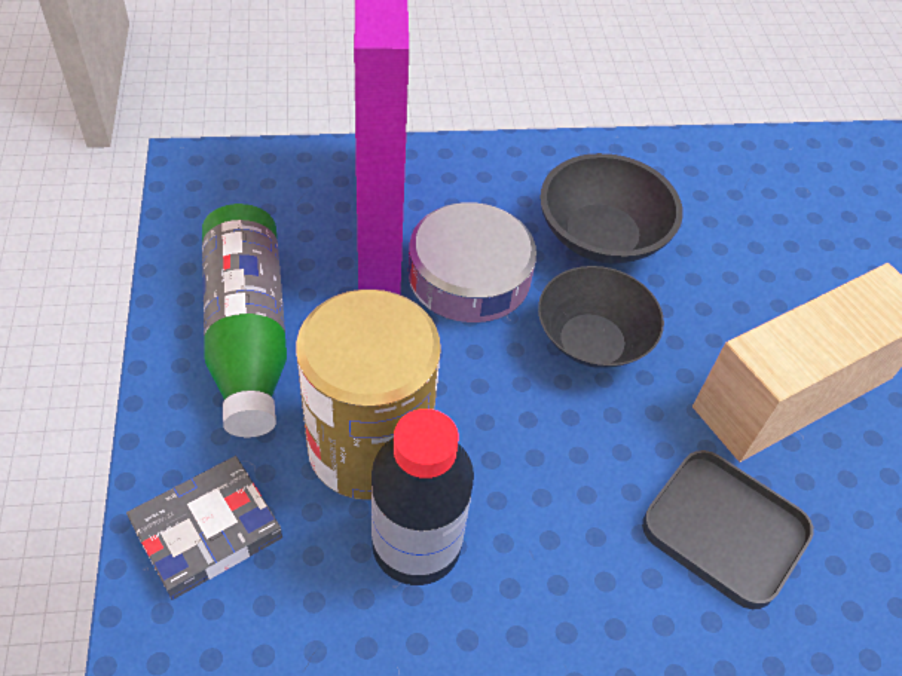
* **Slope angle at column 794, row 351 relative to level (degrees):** 0 degrees
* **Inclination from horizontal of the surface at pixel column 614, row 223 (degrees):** 0 degrees
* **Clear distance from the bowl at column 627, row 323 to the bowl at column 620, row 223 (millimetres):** 8 millimeters
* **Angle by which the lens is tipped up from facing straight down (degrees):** 37 degrees
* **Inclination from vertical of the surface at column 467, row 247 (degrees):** 90 degrees
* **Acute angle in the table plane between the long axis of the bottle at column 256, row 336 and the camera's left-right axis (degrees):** 80 degrees
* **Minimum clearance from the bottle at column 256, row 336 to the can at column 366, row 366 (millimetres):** 18 millimeters
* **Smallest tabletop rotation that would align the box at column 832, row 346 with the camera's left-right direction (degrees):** 31 degrees
